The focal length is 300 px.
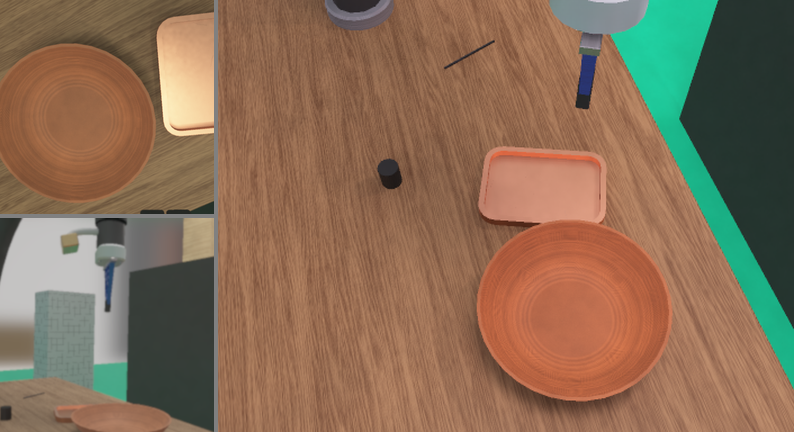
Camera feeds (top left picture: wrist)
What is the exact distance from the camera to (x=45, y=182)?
353 millimetres

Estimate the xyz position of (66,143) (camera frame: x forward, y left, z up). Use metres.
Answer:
(0.367, 0.050, -0.044)

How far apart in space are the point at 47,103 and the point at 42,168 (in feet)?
0.26

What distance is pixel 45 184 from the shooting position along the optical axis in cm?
35.2

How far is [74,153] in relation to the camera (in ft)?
1.21

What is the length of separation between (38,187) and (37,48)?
0.16 meters

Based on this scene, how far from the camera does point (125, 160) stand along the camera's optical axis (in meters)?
0.35

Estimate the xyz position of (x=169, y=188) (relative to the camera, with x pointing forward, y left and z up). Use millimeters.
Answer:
(374, -80, -104)

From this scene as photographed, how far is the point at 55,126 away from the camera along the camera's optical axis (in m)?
0.36

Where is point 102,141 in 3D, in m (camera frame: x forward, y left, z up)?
(0.363, 0.005, -0.043)

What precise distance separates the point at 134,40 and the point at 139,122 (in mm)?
94

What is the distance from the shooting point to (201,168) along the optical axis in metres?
0.36

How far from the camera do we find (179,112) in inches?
13.70

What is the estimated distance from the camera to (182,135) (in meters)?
0.35

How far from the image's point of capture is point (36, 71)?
0.33 metres
